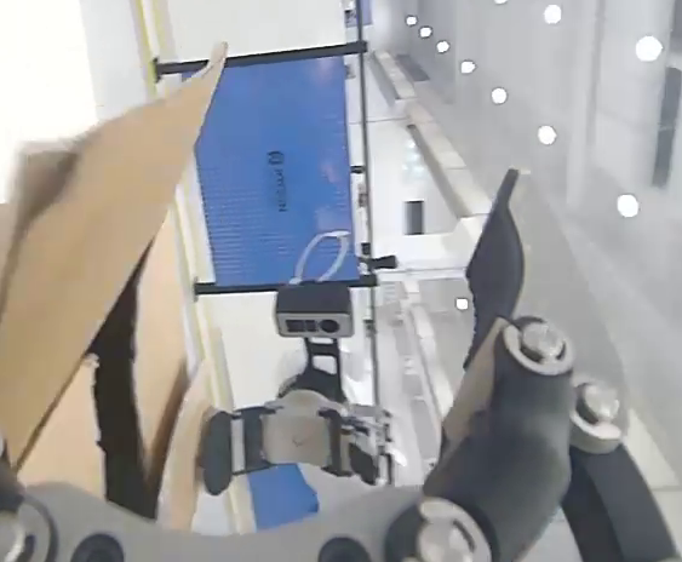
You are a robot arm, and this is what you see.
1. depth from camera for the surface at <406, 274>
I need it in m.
6.7 m
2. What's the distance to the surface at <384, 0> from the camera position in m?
7.5 m
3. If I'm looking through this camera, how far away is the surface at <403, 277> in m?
6.7 m
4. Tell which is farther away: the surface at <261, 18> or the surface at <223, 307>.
the surface at <223, 307>
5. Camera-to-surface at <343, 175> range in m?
3.4 m
